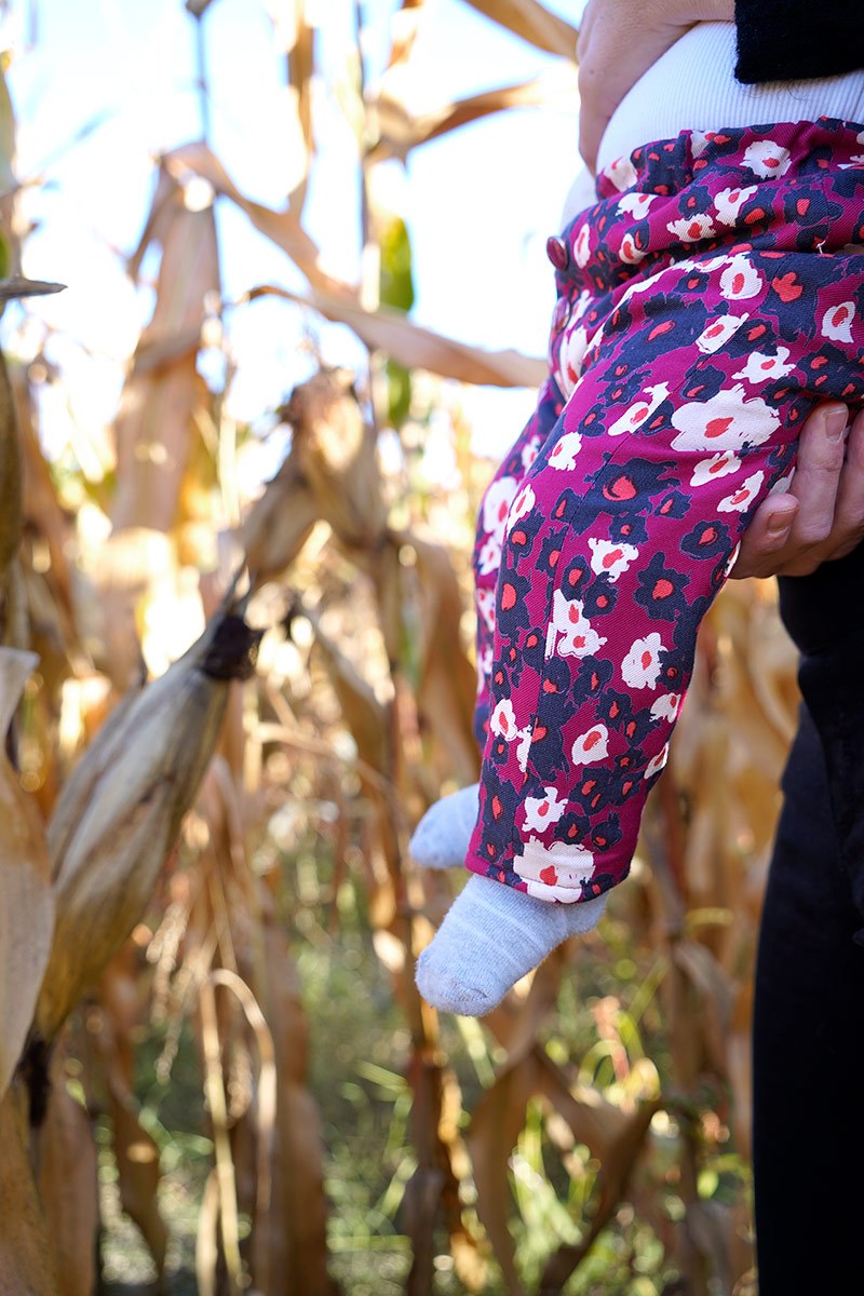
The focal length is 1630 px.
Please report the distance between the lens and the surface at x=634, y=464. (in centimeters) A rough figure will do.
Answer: About 63 centimeters.
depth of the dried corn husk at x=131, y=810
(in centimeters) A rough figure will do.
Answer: About 78 centimeters.
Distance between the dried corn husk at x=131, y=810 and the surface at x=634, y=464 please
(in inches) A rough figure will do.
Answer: About 12 inches.
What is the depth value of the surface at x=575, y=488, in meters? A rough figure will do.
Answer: About 0.64 meters.
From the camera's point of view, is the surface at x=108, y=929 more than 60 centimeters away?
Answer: Yep.
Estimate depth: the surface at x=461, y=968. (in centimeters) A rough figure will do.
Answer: About 62 centimeters.
